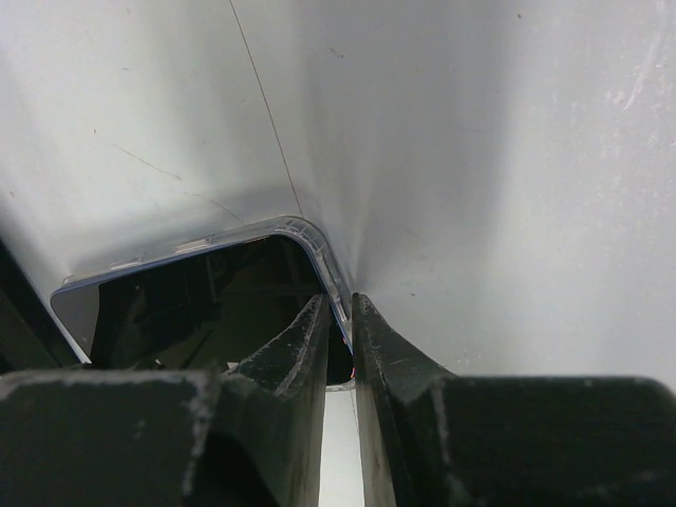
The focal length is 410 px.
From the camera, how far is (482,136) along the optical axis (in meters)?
0.119

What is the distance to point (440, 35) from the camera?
112mm

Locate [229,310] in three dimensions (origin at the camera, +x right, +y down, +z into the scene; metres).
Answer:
(-0.046, 0.026, 0.176)

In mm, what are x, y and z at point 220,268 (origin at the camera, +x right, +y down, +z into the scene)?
(-48, 8, 167)

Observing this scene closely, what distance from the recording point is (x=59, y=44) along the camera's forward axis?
158mm

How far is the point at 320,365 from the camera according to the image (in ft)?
0.366

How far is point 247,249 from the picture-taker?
158 millimetres

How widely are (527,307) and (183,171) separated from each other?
13.7 cm

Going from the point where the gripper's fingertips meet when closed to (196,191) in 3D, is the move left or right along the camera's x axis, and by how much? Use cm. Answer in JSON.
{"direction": "left", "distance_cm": 5.5}

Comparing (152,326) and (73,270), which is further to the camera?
(73,270)

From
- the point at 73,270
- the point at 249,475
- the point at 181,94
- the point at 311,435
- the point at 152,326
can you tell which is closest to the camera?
the point at 249,475

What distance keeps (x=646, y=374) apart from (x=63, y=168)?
0.245 metres

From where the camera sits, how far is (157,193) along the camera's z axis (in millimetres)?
173

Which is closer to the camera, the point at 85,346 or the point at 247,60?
the point at 247,60

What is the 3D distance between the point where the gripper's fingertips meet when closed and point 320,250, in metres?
0.017

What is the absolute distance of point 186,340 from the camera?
19.3 cm

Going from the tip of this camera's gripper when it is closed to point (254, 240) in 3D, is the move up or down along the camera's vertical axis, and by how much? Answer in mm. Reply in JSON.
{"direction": "up", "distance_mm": 20}

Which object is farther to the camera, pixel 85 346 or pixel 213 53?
pixel 85 346

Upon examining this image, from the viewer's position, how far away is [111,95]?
16.0cm

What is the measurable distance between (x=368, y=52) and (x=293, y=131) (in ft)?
0.116

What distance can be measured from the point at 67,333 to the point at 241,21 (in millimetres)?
217

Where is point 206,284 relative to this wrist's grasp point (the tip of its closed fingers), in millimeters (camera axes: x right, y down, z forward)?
(-54, -2, 24)

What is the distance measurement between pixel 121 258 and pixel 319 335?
136 mm

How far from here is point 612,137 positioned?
0.108 m

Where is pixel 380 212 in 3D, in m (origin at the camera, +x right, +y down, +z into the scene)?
(0.014, -0.012, 0.141)

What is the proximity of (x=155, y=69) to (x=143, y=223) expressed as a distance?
6.8cm

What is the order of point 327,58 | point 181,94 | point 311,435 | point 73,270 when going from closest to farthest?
point 311,435 → point 327,58 → point 181,94 → point 73,270
